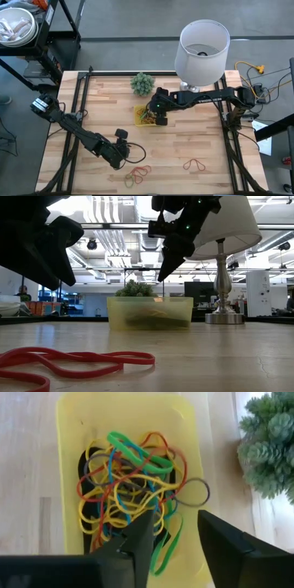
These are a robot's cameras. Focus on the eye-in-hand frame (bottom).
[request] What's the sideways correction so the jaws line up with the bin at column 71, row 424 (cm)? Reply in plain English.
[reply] The left/right gap between the gripper fingers and the bin at column 71, row 424 measures 9.7 centimetres to the left.
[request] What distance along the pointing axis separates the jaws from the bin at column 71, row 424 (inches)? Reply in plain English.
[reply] The along-axis distance from the fingertips to the bin at column 71, row 424 works out to 3.2 inches.
